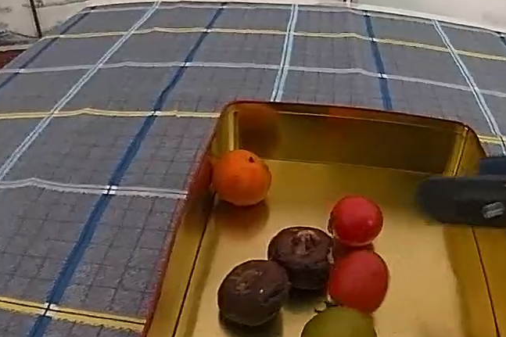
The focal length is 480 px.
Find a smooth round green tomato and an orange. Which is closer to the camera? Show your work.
Smooth round green tomato: at (337, 336), depth: about 20.0 cm
Orange: at (241, 177), depth: about 28.8 cm
Comparison: 20.0 < 28.8
Closer: smooth round green tomato
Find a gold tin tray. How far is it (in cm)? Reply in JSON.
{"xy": [463, 336], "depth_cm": 22.3}
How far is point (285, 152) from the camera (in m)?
0.33
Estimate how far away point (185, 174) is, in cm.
34.2
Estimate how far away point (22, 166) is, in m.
0.37
